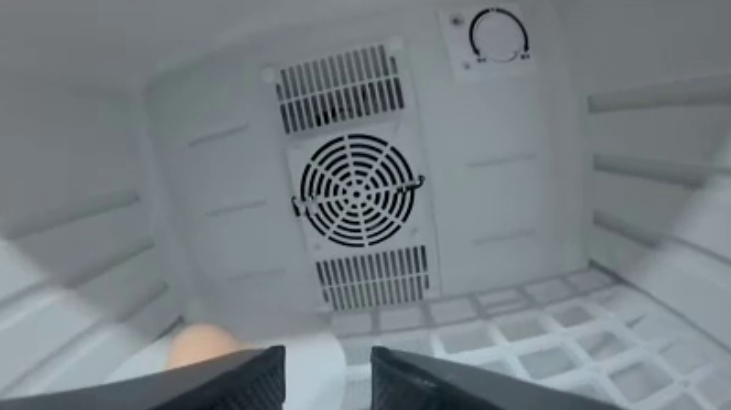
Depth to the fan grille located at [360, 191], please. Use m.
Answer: It's about 0.191 m away.
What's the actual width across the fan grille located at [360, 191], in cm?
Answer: Probably around 8.4 cm.
